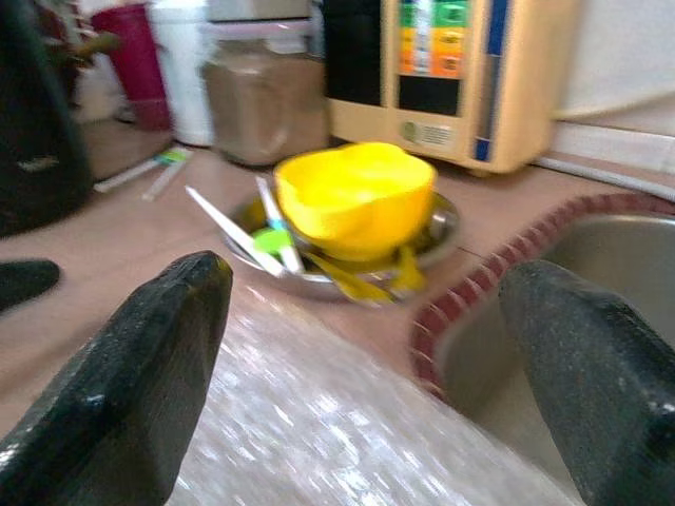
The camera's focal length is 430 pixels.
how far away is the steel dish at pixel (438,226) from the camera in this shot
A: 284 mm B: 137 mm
A: 284 mm
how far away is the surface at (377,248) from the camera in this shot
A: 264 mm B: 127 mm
A: 264 mm
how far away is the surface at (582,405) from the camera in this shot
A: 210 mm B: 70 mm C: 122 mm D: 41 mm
B: 70 mm
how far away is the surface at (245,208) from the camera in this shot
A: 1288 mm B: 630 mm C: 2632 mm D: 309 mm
D: 309 mm
